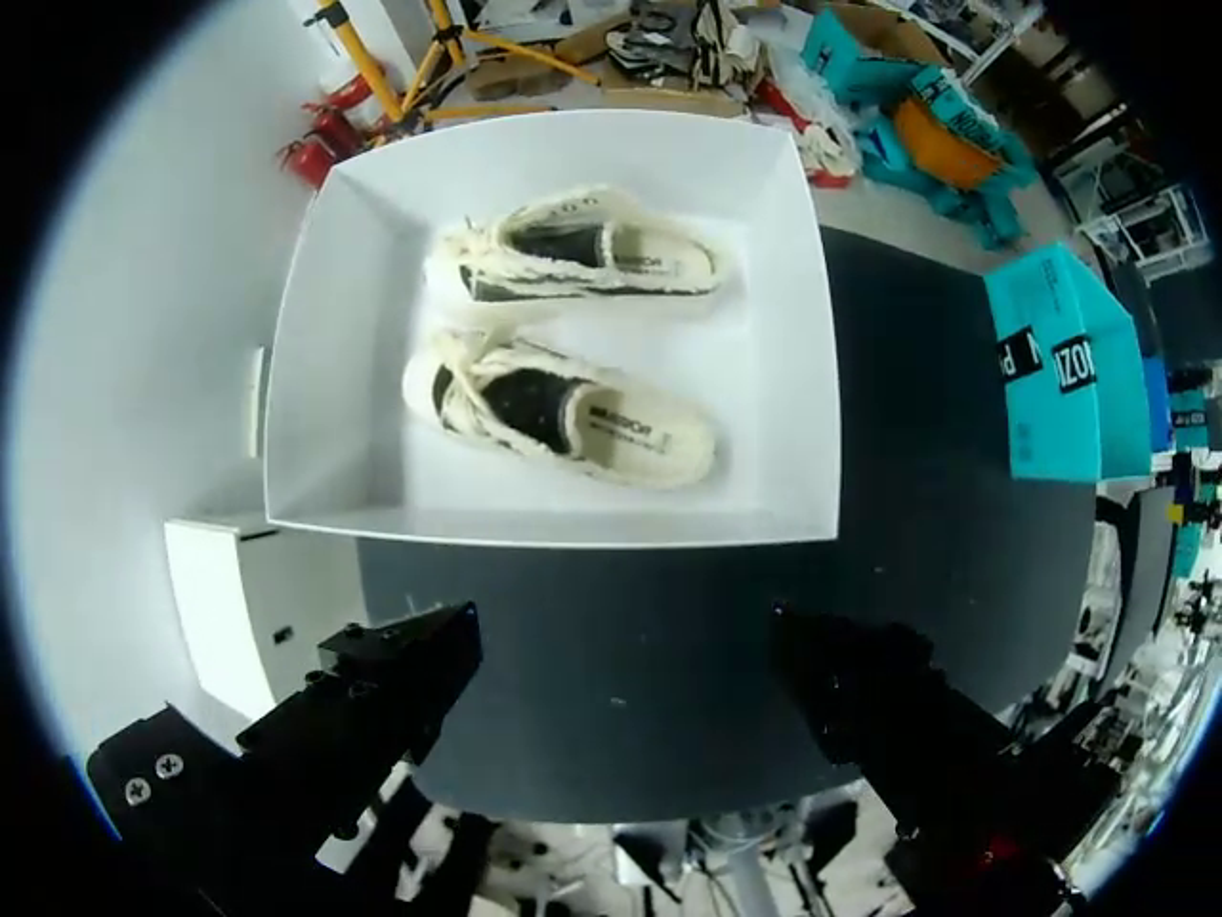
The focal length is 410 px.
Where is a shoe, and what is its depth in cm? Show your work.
Position in the image: (493, 390)
Endpoints: (546, 462), (575, 359)
Size in pixels = √((575 - 546)² + (462 - 359)²) = 107 px
Physical size ≈ 7.4 cm
Depth = focal length × physical size / size in pixels = 410 × 7.4 / 107 = 28.4 cm
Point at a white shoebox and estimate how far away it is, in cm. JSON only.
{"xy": [354, 467], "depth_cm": 31.2}
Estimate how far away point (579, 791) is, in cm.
35.0
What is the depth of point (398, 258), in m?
0.32
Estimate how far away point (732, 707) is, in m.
0.35
